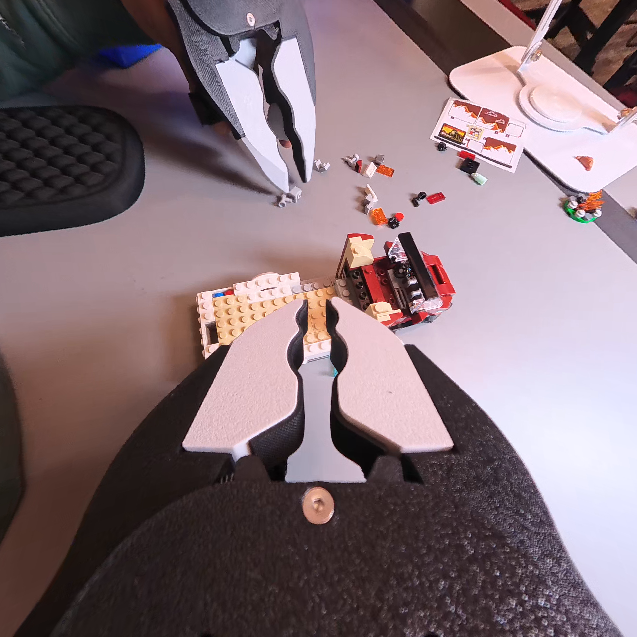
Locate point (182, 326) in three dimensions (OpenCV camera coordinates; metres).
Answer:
(-0.103, 0.006, 0.202)

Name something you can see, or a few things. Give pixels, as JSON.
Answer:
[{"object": "lego truck", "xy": [324, 303]}]

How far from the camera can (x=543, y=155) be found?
11.71 inches

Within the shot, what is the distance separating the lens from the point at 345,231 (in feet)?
0.80

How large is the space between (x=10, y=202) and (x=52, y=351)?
122mm

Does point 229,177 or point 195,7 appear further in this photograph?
point 229,177

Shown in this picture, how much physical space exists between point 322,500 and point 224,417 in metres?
0.03

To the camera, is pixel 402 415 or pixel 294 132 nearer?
pixel 402 415

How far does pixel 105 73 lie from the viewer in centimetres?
28.9

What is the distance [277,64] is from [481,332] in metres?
0.26

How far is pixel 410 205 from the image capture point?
0.860 feet

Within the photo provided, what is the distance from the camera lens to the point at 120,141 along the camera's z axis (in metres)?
0.24

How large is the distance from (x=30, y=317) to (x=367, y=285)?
0.24m

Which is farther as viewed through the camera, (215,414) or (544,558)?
(215,414)

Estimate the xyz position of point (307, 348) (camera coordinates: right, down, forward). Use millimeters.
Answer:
(-8, 21, 181)

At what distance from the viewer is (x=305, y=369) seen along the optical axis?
0.653 feet

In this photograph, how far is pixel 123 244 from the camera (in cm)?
22.1

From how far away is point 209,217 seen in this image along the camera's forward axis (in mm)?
238
